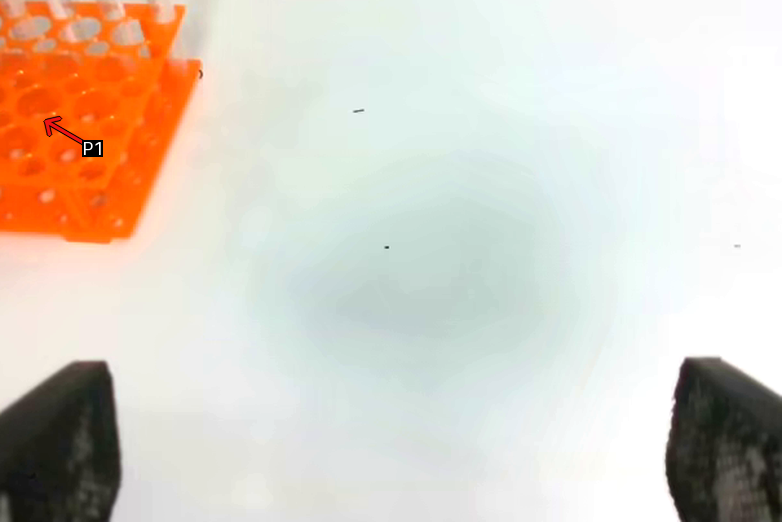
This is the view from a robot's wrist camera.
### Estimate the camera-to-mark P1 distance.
47.0 cm

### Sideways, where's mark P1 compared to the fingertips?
left 18.4 cm

